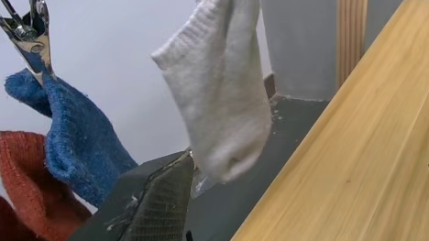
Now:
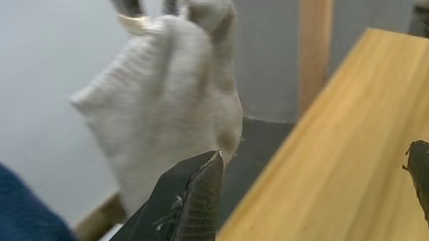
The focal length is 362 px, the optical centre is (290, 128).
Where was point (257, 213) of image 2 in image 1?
[304, 168]
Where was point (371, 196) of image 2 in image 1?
[411, 151]
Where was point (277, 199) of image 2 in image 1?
[322, 155]
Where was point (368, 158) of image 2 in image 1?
[407, 118]
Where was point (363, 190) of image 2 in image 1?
[403, 146]
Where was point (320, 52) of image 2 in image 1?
[358, 23]
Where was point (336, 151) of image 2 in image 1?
[377, 112]
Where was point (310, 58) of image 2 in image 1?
[348, 29]
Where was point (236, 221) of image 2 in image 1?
[285, 174]
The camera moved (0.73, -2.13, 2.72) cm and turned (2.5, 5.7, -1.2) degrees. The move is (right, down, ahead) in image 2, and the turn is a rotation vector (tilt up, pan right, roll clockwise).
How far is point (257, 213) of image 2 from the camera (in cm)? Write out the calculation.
Same point in image 1: (304, 168)
Lens distortion: small
Corrected for the turn = (304, 168) rotated by (-2.5, -5.7, 1.2) degrees = (267, 184)
Shift in y = 184 - 213 = -29 px
Pixels from centre = 184 - 128 = 56 px
Depth = (focal length · move down - pixels from centre · move ahead) / shift = (362 · (-2.13) - 56 · 2.72) / (-29) = (-771.06 - 152.32) / (-29) = -923.38 / (-29) = 31.8 cm
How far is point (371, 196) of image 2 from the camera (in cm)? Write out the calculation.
Same point in image 1: (411, 151)
Lens distortion: small
Corrected for the turn = (411, 151) rotated by (-2.5, -5.7, 1.2) degrees = (372, 168)
Shift in y = 168 - 196 = -28 px
Pixels from centre = 168 - 128 = 40 px
Depth = (focal length · move down - pixels from centre · move ahead) / shift = (362 · (-2.13) - 40 · 2.72) / (-28) = (-771.06 - 108.8) / (-28) = -879.86 / (-28) = 31.4 cm
